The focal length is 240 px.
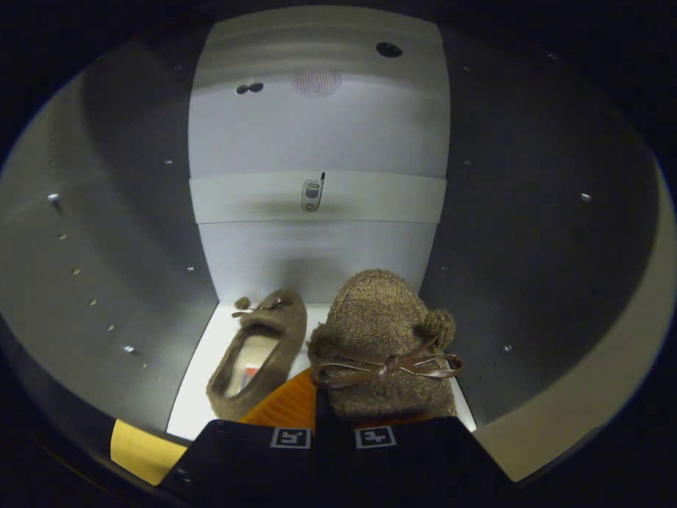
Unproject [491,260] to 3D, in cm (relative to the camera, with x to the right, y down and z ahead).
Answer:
(15.4, 0.6, 20.6)

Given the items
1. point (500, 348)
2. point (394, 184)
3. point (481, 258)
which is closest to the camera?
point (500, 348)

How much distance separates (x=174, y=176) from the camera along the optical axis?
0.227 metres

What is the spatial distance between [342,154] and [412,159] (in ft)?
0.290

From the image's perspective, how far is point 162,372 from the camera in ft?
0.565

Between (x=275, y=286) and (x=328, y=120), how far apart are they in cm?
28.2

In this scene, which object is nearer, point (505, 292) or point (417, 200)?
point (505, 292)

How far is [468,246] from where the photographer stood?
24.7 centimetres

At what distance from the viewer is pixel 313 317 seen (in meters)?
0.355

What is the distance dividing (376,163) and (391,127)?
59mm

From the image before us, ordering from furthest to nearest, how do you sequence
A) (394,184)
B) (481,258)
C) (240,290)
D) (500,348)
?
1. (240,290)
2. (394,184)
3. (481,258)
4. (500,348)

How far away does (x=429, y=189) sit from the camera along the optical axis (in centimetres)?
29.4

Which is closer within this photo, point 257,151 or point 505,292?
point 505,292

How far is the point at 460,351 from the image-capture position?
243 mm

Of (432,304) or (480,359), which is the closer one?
(480,359)

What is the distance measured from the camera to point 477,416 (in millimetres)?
171

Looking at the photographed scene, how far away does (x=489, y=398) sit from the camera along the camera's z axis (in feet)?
0.542

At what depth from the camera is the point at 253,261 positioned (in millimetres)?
335

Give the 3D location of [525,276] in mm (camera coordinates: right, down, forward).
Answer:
(158, 19, 156)

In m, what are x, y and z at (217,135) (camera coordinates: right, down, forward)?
(-0.151, -0.175, 0.239)

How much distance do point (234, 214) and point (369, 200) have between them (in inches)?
7.04

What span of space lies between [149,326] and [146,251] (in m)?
0.086

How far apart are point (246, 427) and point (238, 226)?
0.946 ft
